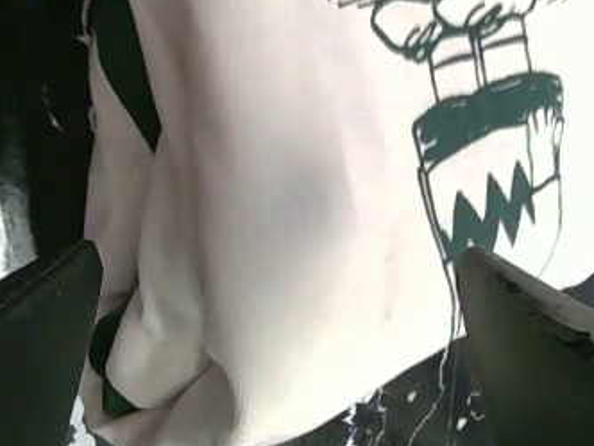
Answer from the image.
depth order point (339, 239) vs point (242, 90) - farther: Point (339, 239).
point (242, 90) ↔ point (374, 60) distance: 46 mm.
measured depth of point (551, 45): 228 mm.
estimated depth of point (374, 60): 177 mm.
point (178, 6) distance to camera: 143 mm.
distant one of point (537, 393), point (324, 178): Point (324, 178).
